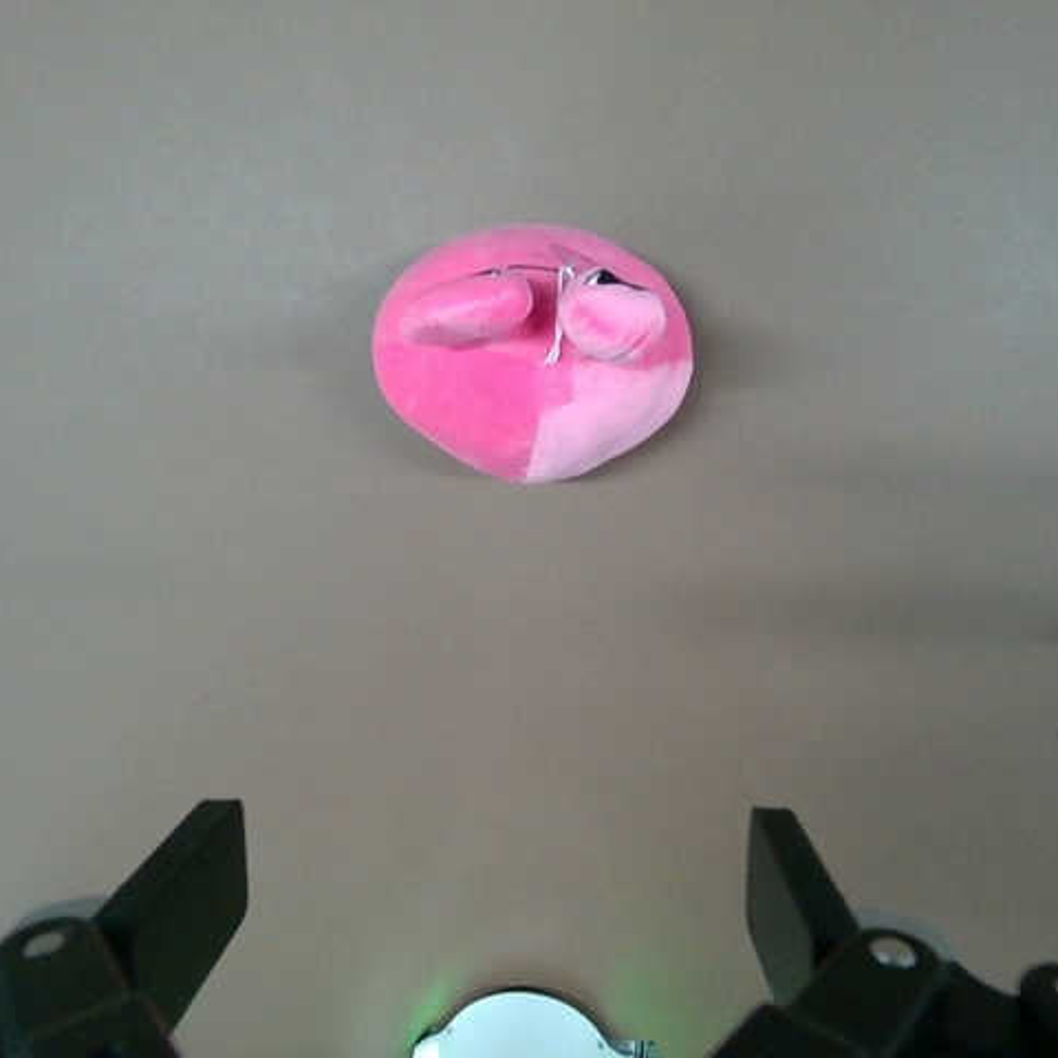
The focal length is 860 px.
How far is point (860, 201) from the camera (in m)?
0.518
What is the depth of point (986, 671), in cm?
57.7
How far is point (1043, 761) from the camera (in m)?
0.588
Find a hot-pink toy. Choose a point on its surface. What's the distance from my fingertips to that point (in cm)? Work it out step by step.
Where the fingertips would meet: at (497, 861), depth ≈ 16.4 cm
Hot-pink toy: at (532, 347), depth ≈ 42.0 cm
Forward = object depth - fingertip depth = 42.0 - 16.4 = 25.6 cm
Right of the fingertips ≈ 0.1 cm
Down from the fingertips ≈ -15.6 cm
Total distance = √(forward² + right² + down²) = √(25.6² + 0.1² + (-15.6)²) = 30.0 cm
